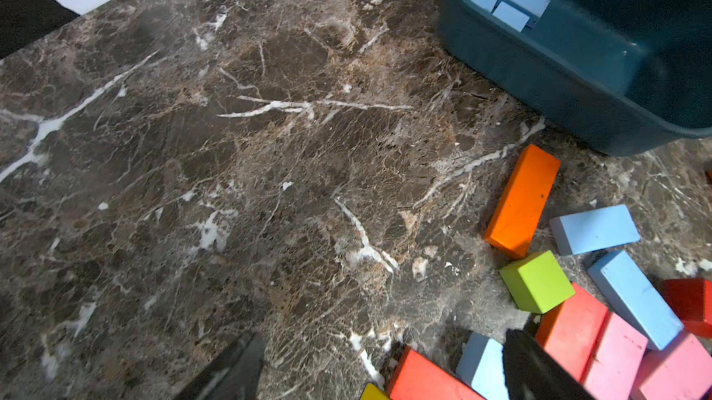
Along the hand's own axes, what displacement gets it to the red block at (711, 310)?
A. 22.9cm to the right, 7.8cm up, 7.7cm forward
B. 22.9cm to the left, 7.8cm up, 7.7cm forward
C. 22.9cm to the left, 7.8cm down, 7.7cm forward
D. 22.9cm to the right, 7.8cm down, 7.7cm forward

D

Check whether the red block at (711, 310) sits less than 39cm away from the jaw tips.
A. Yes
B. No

A

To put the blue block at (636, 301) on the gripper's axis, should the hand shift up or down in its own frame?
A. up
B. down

B

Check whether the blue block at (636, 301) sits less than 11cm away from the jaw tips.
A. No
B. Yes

A

